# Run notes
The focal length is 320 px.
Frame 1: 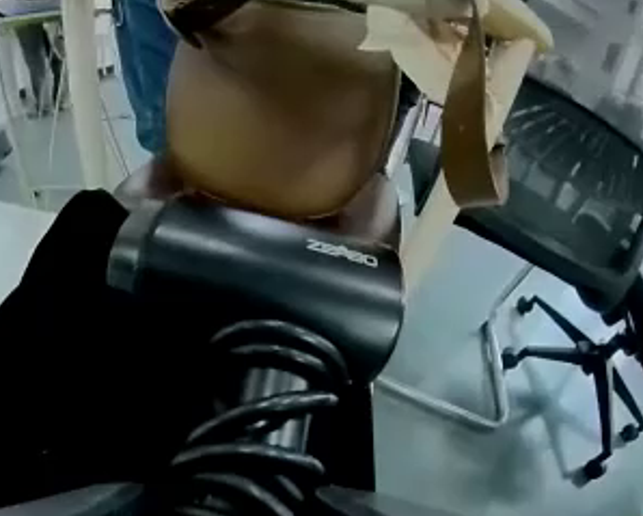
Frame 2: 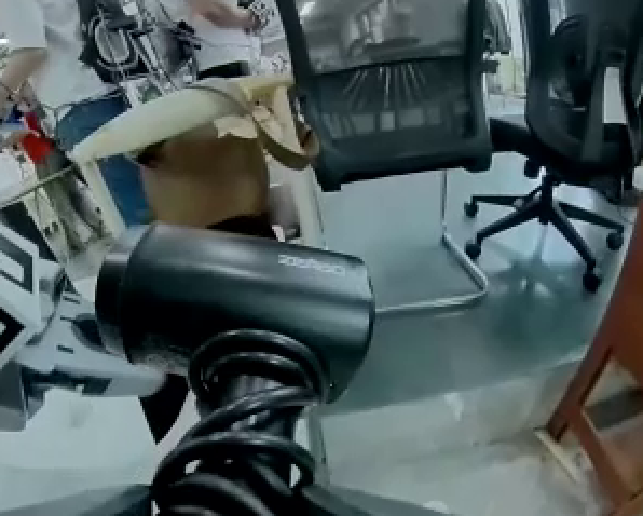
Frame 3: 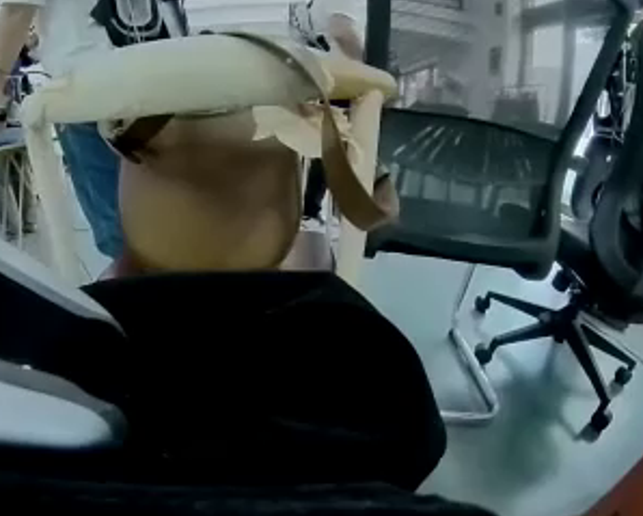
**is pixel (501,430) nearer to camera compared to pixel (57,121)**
no

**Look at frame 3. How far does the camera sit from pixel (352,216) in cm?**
31.2

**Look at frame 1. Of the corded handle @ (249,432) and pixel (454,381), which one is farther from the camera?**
pixel (454,381)

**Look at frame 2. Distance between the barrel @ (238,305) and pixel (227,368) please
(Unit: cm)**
2.3

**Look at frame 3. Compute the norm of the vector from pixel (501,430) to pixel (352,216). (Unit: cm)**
82.1

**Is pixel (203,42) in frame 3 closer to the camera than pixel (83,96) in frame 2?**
yes

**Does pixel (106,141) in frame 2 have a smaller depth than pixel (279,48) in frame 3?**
no

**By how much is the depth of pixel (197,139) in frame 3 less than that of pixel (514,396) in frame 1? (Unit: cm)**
54.8

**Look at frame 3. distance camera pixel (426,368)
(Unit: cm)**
97.4

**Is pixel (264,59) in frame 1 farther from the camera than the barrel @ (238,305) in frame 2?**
yes

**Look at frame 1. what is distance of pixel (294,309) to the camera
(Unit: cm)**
11.3

